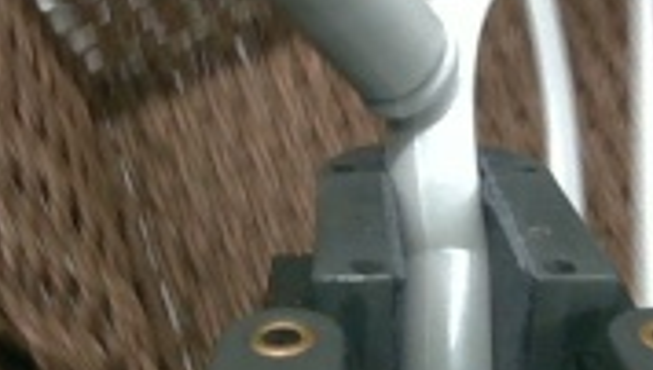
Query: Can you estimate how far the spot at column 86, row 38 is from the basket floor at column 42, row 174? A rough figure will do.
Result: I'd say 9 centimeters.
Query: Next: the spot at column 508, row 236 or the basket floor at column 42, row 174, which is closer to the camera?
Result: The spot at column 508, row 236, it seems.
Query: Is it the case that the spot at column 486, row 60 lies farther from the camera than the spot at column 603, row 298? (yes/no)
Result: yes
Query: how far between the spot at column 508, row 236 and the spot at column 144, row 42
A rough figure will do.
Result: About 22 centimeters, straight-line.
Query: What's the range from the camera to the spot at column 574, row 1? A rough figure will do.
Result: Around 28 centimeters.
